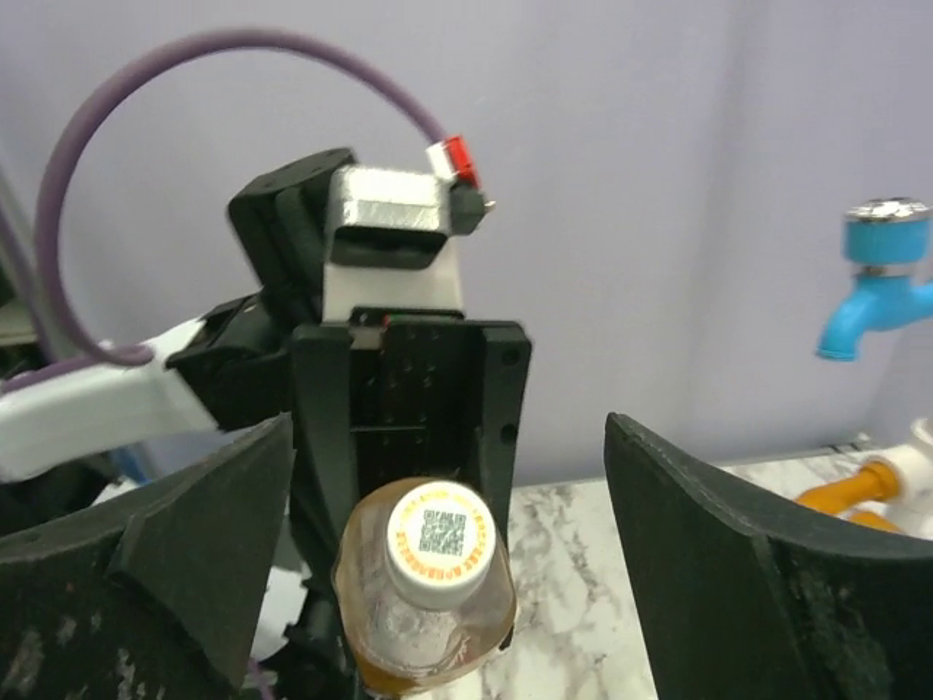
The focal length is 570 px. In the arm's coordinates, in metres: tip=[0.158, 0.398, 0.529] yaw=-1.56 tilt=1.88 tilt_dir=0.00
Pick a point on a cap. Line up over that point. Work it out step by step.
Cap: pixel (439, 538)
Going straight down, the gripper lands at: (453, 485)
Gap right in the picture: about -0.003 m
Gap up in the picture: about -0.014 m
Picture right, in the arm's axes = (cos(yaw), sin(yaw)) = (cos(-1.56), sin(-1.56)) = (0.011, -1.000)
Picture up, in the arm's axes = (-sin(yaw), cos(yaw)) = (1.000, 0.011)
Move = gap right * picture right + gap up * picture up = -0.003 * (0.011, -1.000) + (-0.014) * (1.000, 0.011) = (-0.014, 0.003) m
New position = tip + move = (0.158, 0.398) + (-0.014, 0.003) = (0.144, 0.401) m
Length of the move = sqrt((-0.014)^2 + 0.003^2) = 0.014 m
Already lined up (within 0.02 m)? 0.014 < 0.02, so yes
